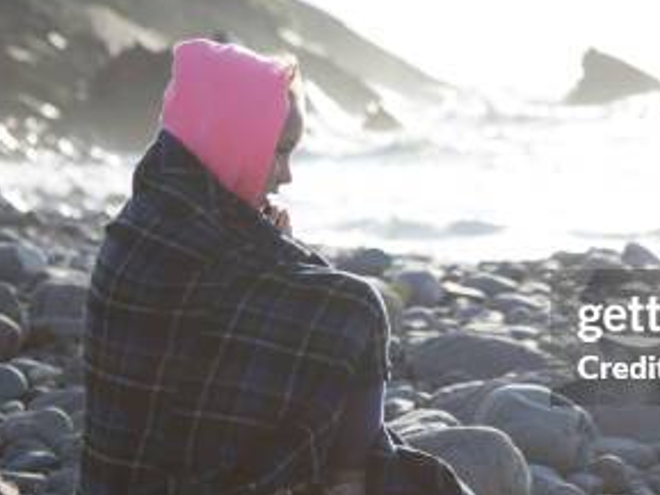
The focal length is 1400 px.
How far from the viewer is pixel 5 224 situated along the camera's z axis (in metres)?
13.5

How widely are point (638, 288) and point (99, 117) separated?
2587cm

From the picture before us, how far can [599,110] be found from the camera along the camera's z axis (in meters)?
45.9

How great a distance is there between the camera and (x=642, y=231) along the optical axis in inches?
582

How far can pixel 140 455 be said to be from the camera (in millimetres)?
3518

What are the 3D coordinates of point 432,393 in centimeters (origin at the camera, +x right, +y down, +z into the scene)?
(45, 64, 618)

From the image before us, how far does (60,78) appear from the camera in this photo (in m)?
37.5

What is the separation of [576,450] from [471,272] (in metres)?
5.08

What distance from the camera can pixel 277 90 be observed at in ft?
11.2

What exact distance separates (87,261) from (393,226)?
6.13 metres

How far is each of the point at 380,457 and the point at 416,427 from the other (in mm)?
1354

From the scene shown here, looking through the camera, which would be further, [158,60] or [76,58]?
[76,58]

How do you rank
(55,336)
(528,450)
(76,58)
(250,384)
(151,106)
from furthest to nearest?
(76,58) → (151,106) → (55,336) → (528,450) → (250,384)

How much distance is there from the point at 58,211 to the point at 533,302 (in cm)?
867

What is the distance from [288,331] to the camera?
3.32 metres

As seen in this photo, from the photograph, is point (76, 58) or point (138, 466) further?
point (76, 58)

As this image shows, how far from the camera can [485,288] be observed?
9.29 meters

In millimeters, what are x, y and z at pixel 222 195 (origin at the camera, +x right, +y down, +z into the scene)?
(-257, -127, 3404)

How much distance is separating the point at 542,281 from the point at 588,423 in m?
4.51

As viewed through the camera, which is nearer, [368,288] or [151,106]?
[368,288]

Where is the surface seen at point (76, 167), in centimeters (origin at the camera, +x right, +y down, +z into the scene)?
(-457, -145, 2573)

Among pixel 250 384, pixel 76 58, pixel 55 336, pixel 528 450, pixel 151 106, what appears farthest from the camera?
pixel 76 58

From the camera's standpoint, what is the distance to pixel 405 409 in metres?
5.86
